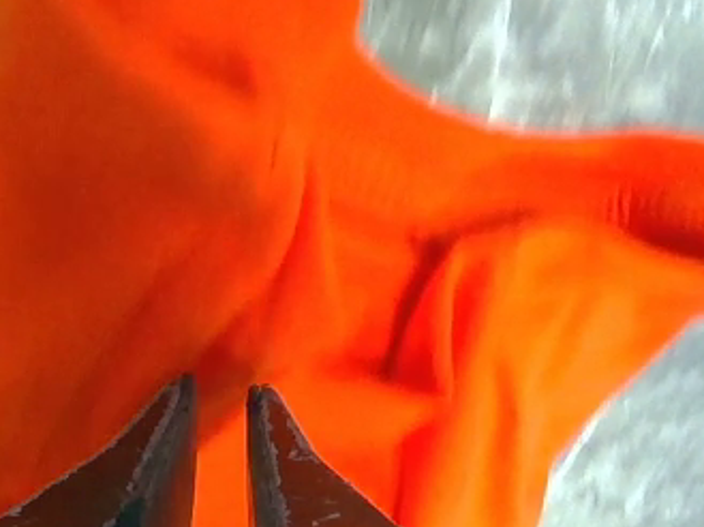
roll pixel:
not in the image
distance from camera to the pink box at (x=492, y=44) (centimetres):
pink box not visible
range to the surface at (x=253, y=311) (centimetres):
17.5
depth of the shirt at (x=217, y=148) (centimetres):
15.4
